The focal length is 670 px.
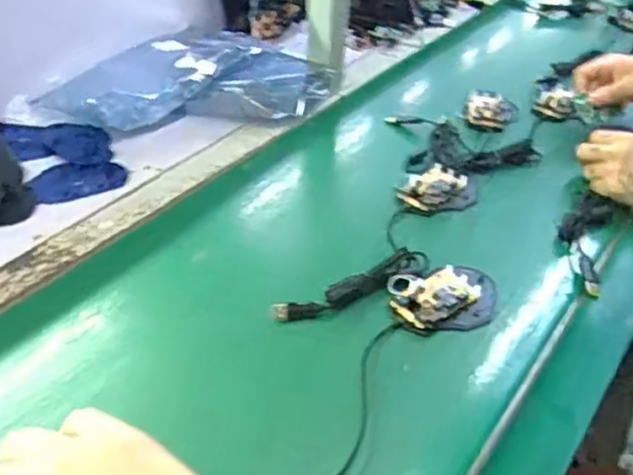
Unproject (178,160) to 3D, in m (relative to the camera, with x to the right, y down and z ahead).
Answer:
(-0.169, -0.094, 0.817)

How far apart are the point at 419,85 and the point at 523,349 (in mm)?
521

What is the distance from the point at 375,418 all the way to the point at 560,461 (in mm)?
139

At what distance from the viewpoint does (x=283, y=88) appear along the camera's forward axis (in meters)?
0.934

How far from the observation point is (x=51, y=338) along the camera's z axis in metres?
0.578

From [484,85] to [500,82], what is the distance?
0.025 meters

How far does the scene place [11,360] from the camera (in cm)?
55.7

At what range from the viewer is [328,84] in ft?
3.042

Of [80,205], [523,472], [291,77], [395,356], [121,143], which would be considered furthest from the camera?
[291,77]

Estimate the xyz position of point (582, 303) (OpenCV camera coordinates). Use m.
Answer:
(0.254, 0.063, 0.641)

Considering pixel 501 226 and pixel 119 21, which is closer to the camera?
pixel 501 226

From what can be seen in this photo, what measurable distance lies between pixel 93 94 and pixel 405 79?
458mm

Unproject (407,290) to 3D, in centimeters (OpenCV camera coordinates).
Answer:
(8.6, 5.0, 63.2)

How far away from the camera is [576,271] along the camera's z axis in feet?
2.249

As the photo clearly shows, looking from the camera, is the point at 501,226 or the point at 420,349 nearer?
the point at 420,349

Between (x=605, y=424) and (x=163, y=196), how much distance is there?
22.86 inches

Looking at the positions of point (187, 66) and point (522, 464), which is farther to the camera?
point (187, 66)

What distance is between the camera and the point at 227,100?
3.010ft

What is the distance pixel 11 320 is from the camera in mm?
592

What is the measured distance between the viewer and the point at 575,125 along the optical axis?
93.2 centimetres

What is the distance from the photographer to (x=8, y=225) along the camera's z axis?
69.7 centimetres

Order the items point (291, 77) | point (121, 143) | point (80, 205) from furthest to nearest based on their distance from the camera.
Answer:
point (291, 77), point (121, 143), point (80, 205)

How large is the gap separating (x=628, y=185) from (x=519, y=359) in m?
0.283
